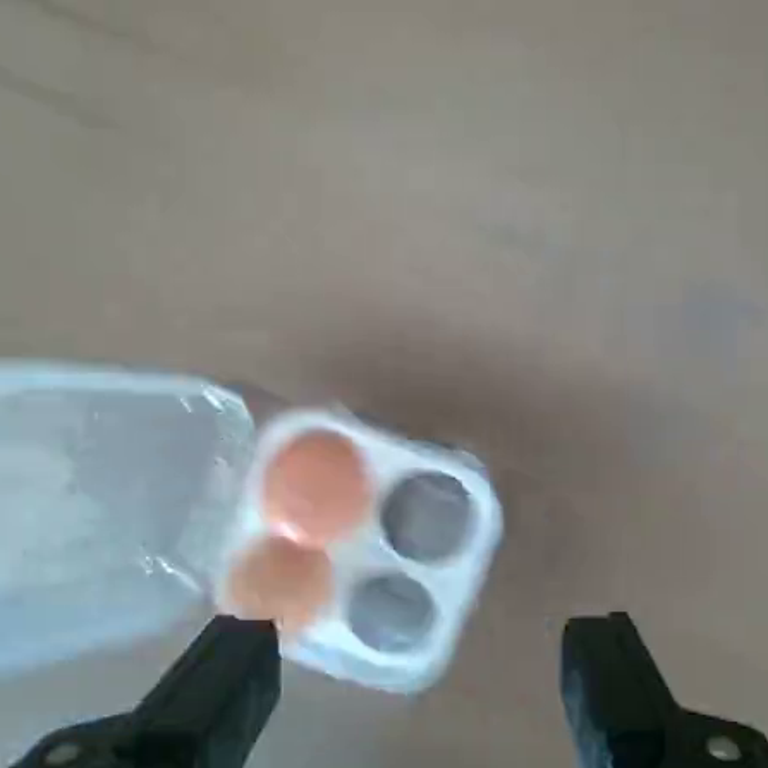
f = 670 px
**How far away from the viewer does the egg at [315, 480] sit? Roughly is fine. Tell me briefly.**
242 mm.

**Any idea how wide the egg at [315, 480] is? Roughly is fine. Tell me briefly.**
40 mm wide.

